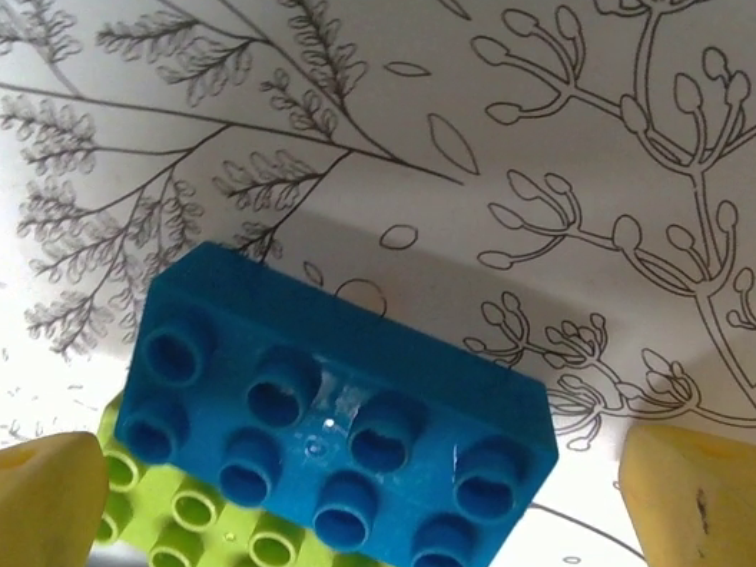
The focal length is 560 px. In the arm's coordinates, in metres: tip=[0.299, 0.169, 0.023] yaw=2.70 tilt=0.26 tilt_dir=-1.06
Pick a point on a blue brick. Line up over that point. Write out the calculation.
Blue brick: pixel (331, 417)
Where the gripper would land: (363, 454)
Offset right in the image: about -0.002 m
Offset up in the image: about 0.012 m
Image right, in the arm's axes = (cos(yaw), sin(yaw)) = (cos(2.70), sin(2.70)) = (-0.904, 0.427)
Image up, in the arm's axes = (-sin(yaw), cos(yaw)) = (-0.427, -0.904)
Move = offset right * image right + offset up * image up = -0.002 * (-0.904, 0.427) + 0.012 * (-0.427, -0.904) = (-0.003, -0.012) m
Target = tip + move = (0.299, 0.169) + (-0.003, -0.012) = (0.296, 0.157) m
Length of the move = sqrt((-0.003)^2 + (-0.012)^2) = 0.012 m
Lined up to begin with (within 0.02 m)? 0.012 < 0.02, so yes
